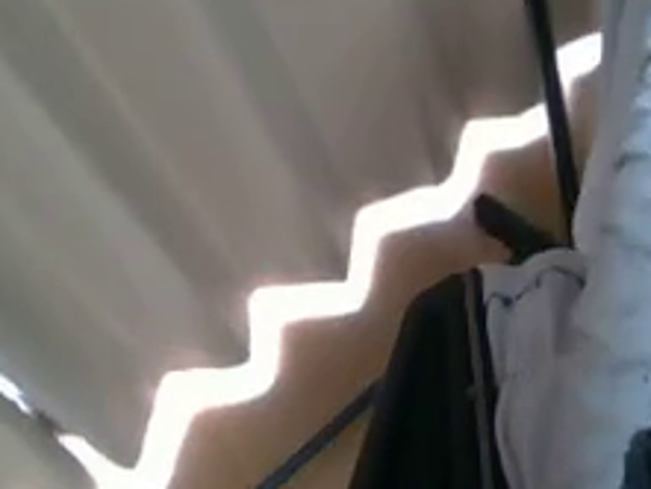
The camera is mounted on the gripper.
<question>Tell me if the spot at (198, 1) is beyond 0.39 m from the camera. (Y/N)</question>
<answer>Y</answer>
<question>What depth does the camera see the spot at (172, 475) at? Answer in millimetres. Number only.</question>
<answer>1173</answer>
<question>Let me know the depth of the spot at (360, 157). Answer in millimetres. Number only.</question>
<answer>1242</answer>
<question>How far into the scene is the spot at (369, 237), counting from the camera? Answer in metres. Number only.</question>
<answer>1.297</answer>
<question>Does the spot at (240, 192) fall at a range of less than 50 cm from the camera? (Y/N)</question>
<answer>N</answer>
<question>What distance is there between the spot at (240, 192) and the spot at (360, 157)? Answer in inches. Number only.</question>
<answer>7.4</answer>
